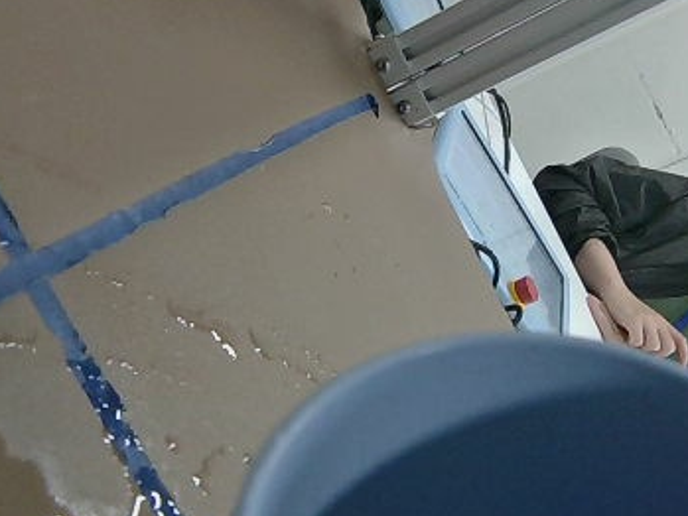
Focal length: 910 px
How far off is the surface at (180, 463) from whoever took this picture, in cm? No need to be exact. Say it as you would aloud.
=> Thirty-two centimetres.
How far off is the surface at (631, 193) from whoever took this picture, in cm? No need to be exact. Say it as you would aloud.
=> One hundred forty-seven centimetres.
How far off is the surface at (56, 471) from whoever took this picture, in cm? No need to be exact. Say it as you would aloud.
=> Twenty-eight centimetres.
How far off is the surface at (109, 193) from whoever took this picture, in cm? No need to be exact. Say it as you would aloud.
=> Thirty-four centimetres.
How far off is the surface at (294, 373) from whoever took this picture, in cm? No need to be exact. Say it as you would aloud.
=> Forty-one centimetres.
